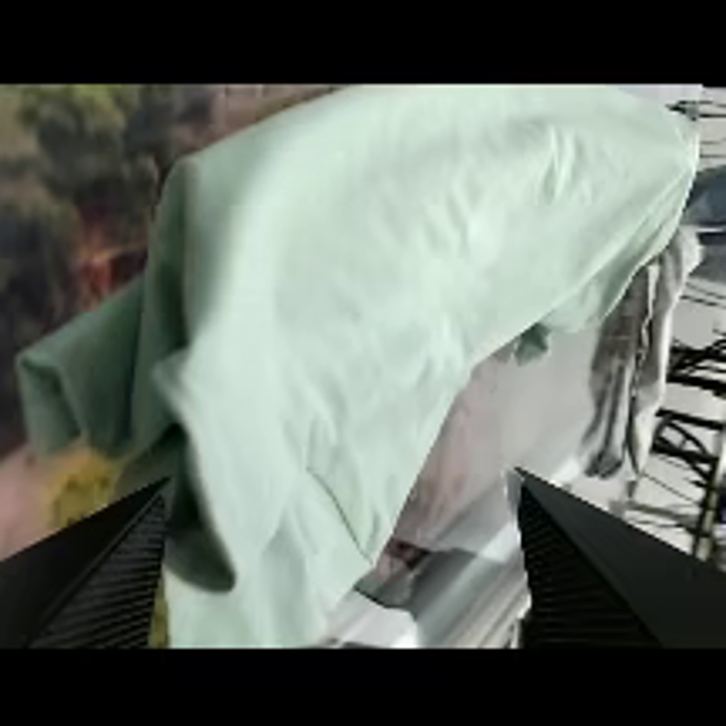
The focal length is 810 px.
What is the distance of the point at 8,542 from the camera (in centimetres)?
27.1

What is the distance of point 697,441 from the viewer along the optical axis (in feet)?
9.224

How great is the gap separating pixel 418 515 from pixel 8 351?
0.369m

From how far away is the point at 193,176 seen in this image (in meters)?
0.270

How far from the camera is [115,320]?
261 mm

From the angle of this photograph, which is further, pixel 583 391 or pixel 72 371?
pixel 583 391

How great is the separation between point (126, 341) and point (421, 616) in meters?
0.402

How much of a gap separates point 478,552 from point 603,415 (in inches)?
15.03

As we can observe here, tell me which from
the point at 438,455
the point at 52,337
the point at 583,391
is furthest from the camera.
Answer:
the point at 583,391

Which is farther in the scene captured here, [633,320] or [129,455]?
[633,320]

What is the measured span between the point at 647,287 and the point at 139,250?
2.658ft

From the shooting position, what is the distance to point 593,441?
0.976 m

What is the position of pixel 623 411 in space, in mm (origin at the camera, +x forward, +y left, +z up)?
(1020, -326, -61)

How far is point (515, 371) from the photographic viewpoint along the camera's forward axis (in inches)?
26.87

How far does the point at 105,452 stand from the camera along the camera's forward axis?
26.7cm

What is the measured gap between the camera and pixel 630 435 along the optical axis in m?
1.028

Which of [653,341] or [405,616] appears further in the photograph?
[653,341]

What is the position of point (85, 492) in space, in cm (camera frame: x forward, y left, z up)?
(29.1, 10.1, -4.7)

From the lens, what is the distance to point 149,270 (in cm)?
27.2

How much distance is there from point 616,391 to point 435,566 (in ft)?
1.589

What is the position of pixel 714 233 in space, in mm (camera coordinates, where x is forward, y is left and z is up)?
(2149, -919, 339)

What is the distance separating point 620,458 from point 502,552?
1.119 feet

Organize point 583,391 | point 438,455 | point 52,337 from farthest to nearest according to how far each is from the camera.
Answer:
point 583,391
point 438,455
point 52,337
